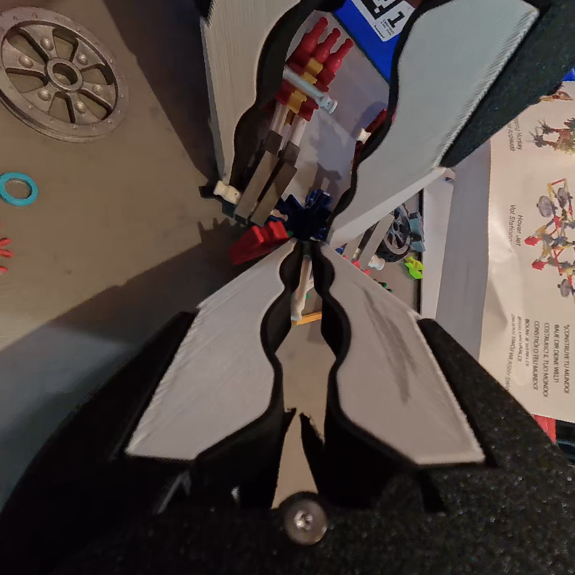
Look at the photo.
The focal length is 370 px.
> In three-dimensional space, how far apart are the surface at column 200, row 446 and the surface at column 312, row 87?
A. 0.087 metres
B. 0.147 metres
B
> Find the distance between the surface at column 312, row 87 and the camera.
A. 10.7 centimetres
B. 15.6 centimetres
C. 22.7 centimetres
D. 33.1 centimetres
B
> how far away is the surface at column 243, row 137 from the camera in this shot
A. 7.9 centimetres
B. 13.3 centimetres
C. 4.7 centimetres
B
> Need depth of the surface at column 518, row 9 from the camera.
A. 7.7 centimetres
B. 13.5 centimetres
A
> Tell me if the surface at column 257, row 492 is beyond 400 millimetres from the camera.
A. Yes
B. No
B
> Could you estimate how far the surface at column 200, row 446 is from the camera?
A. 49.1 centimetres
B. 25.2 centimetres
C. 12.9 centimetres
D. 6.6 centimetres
D
